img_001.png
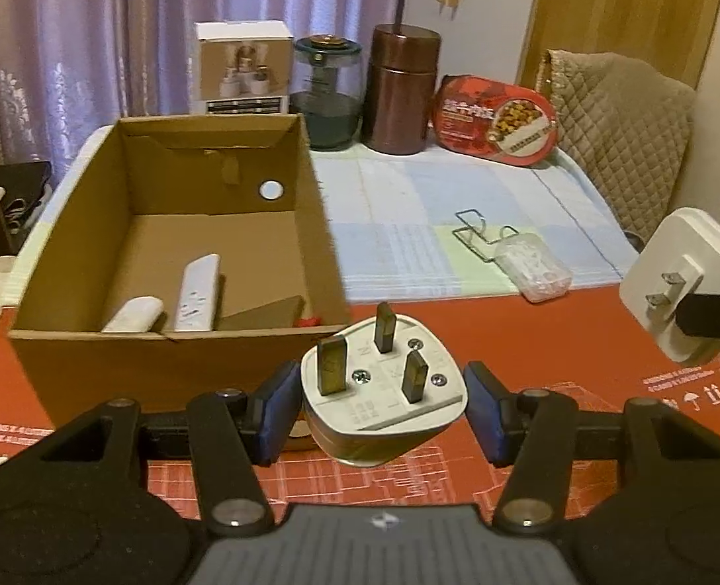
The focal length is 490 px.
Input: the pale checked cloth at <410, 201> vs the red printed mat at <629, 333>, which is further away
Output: pale checked cloth
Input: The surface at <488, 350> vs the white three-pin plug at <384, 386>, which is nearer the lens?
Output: white three-pin plug at <384, 386>
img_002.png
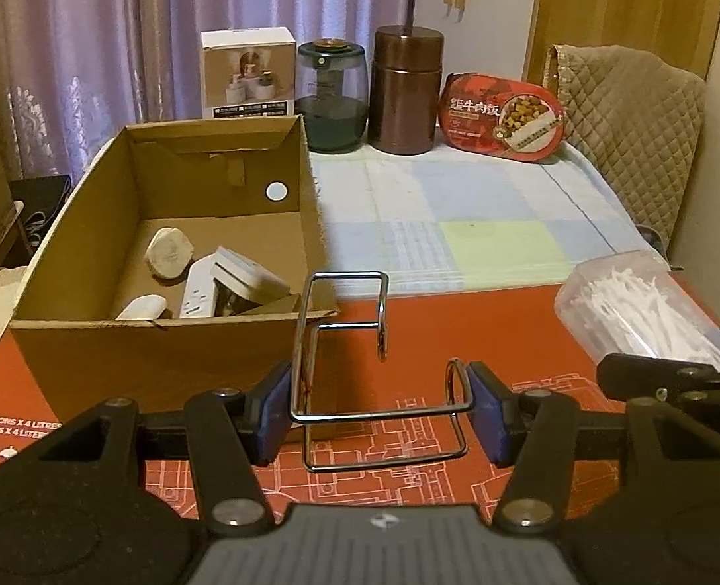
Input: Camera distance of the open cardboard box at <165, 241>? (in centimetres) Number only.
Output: 48.3
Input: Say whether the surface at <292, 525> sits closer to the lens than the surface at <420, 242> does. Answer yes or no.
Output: Yes
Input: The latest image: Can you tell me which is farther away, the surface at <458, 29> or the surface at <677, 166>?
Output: surface at <458, 29>
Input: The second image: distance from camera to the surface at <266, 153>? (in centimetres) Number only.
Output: 55.4
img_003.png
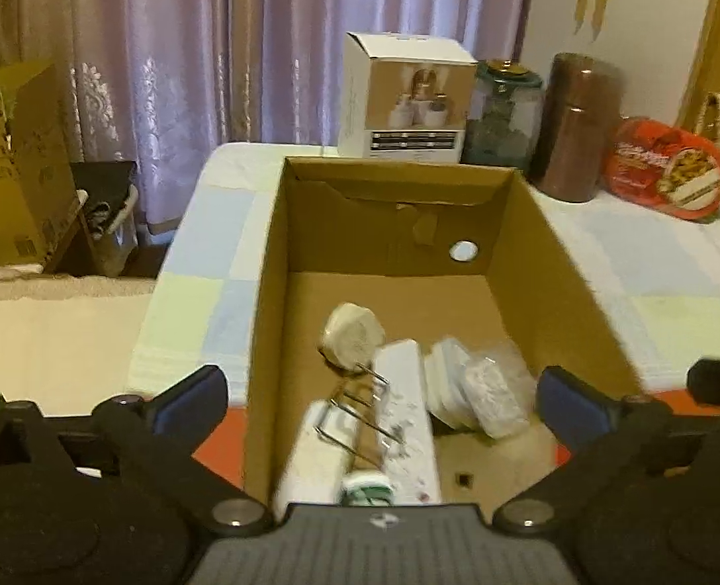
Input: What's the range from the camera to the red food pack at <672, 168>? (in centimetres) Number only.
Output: 62.1
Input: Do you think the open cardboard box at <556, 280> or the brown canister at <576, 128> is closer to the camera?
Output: open cardboard box
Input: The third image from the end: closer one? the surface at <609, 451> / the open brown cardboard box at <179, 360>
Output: surface at <609, 451>
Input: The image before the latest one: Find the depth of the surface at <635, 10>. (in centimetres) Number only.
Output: 75.4
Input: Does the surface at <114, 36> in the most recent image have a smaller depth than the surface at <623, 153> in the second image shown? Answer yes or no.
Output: No
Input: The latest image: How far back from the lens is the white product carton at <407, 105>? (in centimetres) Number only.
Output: 54.2
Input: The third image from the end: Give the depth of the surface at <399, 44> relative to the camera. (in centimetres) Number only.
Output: 66.3
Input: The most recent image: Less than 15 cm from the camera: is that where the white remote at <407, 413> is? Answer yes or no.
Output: No
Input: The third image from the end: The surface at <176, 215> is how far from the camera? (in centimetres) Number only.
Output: 57.5
